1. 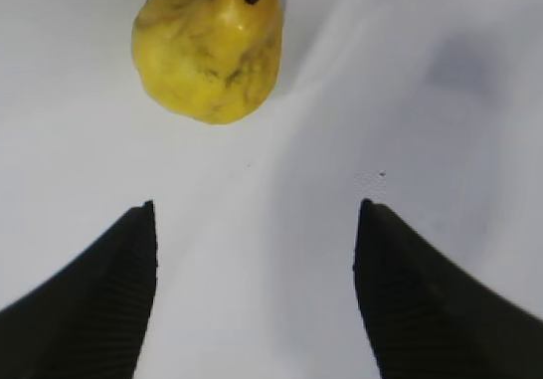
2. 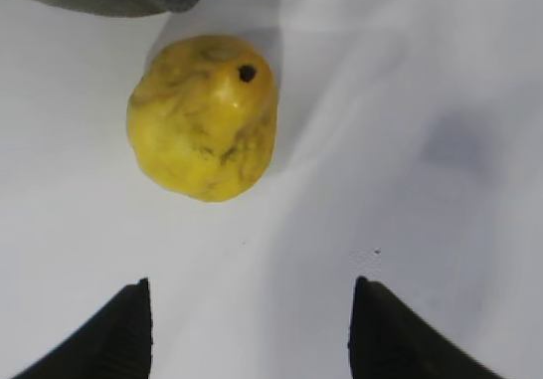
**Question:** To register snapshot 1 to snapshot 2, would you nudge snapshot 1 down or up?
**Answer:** down

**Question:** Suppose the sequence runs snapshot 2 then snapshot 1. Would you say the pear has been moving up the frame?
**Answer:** yes

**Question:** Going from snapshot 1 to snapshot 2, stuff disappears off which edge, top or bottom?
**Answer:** bottom

